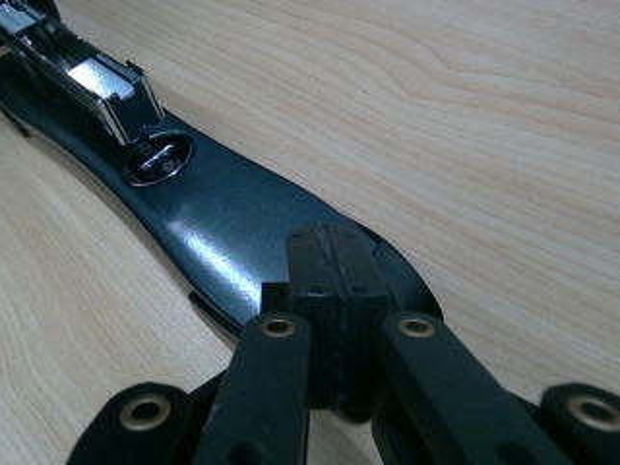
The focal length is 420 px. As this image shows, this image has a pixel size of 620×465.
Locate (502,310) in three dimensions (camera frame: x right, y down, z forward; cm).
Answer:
(5.5, 2.2, 12.4)

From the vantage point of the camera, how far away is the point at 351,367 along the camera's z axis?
0.08 meters

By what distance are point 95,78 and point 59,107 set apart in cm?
5.1

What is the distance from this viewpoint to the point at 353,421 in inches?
3.22

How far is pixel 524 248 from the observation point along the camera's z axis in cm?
13.5

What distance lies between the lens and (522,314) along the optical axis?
122mm

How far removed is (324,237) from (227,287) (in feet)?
0.13

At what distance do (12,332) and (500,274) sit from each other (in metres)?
0.16

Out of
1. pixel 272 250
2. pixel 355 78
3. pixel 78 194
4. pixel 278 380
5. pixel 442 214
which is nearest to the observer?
pixel 278 380

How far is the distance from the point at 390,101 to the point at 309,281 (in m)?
0.13

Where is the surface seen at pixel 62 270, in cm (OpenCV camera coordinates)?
(-8.8, 1.3, 14.4)

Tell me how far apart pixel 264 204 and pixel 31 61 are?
11.0cm

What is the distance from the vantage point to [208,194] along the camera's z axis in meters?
0.14

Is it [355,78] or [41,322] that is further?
[355,78]

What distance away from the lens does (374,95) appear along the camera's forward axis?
0.604 ft

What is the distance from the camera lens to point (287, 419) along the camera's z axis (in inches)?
1.97

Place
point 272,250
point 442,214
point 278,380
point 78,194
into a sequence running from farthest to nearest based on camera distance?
point 78,194, point 442,214, point 272,250, point 278,380

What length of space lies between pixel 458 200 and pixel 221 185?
81 mm

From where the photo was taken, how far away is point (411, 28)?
21.2cm

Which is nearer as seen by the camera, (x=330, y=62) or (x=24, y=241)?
(x=24, y=241)

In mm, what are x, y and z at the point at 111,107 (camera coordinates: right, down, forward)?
(-62, -39, 127)

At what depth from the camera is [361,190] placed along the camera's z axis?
15.4 cm

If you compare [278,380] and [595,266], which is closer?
[278,380]
